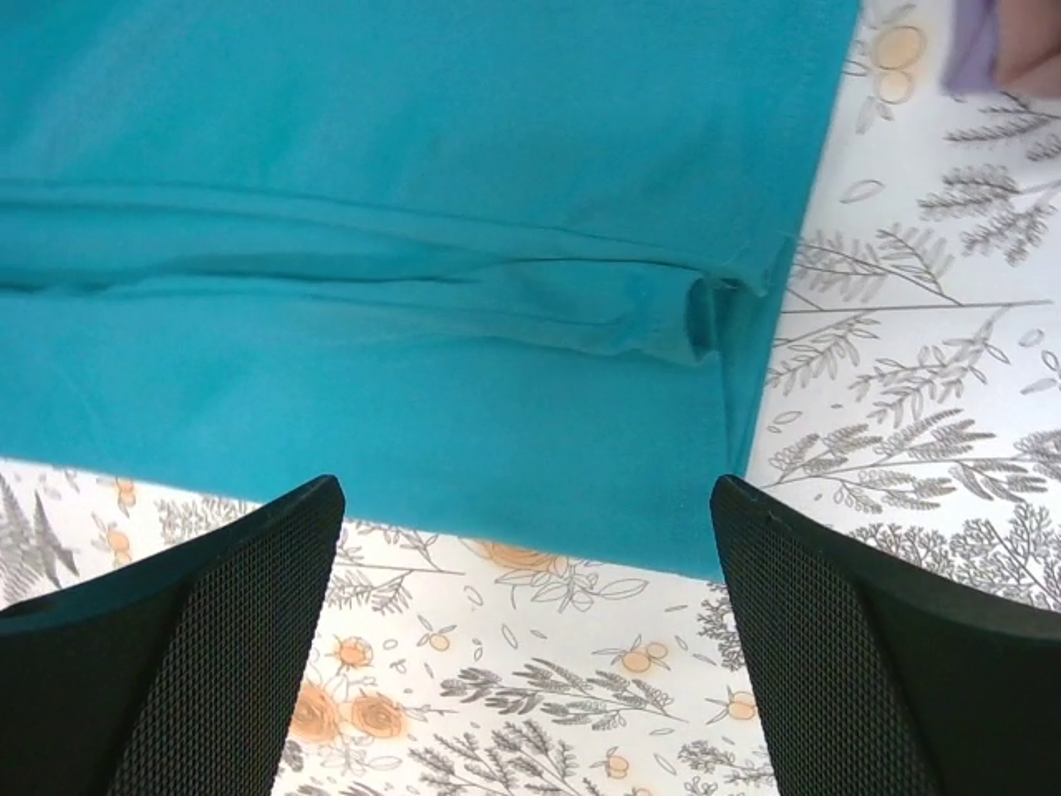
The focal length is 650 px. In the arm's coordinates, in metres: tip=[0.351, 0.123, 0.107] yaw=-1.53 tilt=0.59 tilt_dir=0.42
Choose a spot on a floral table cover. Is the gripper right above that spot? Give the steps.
Floral table cover: at (476, 667)
Where the gripper would land: (591, 378)
Offset right in the picture ≈ -0.050 m
Offset up in the picture ≈ -0.142 m
Picture right, in the arm's axes = (cos(yaw), sin(yaw)) = (cos(-1.53), sin(-1.53)) = (0.041, -0.999)
Picture up, in the arm's axes = (-sin(yaw), cos(yaw)) = (0.999, 0.041)
Move = offset right × picture right + offset up × picture up = -0.050 × (0.041, -0.999) + (-0.142) × (0.999, 0.041) = (-0.144, 0.044) m
New position = tip + move = (0.351, 0.123) + (-0.144, 0.044) = (0.207, 0.167) m
Length of the move = √((-0.144)² + 0.044²) = 0.151 m
Lined up (within 0.02 m)? 0.151 ≥ 0.02, so no
